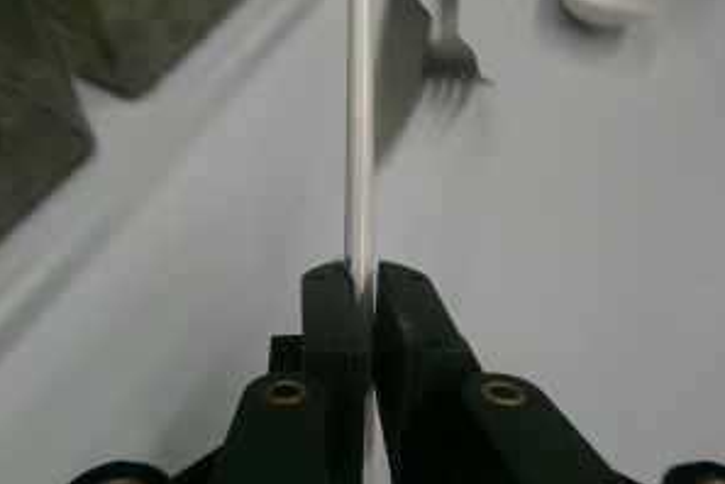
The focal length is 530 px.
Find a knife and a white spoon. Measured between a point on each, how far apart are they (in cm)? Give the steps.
Knife: pixel (406, 23), depth ~ 24.4 cm
White spoon: pixel (606, 3), depth ~ 23.8 cm
Gap across the image ~ 9.0 cm
Depth gap = 24.4 - 23.8 = 0.6 cm
Total distance = sqrt(gap across the image**2 + depth gap**2) = sqrt(9.0**2 + 0.6**2) = 9.0 cm
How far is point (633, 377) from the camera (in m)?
0.167
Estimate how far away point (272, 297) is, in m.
0.178
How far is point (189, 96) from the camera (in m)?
0.222
